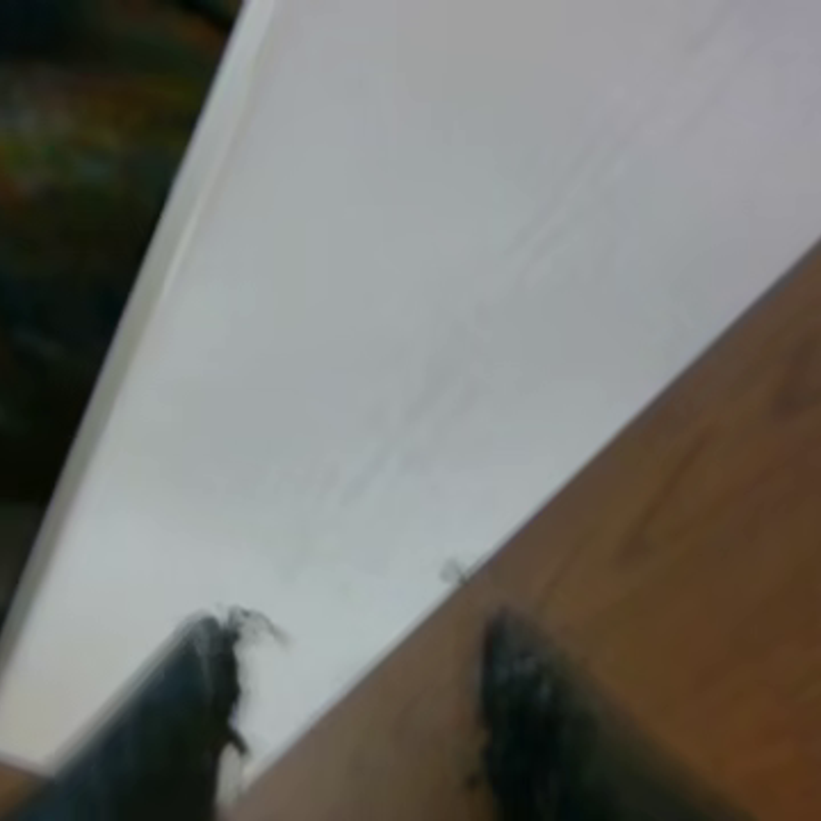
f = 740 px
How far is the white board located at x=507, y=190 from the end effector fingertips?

0.423 metres.

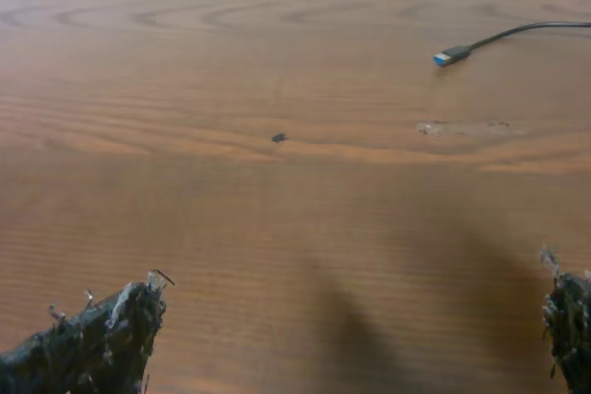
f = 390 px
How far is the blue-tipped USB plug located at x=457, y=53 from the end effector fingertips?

0.338 metres.

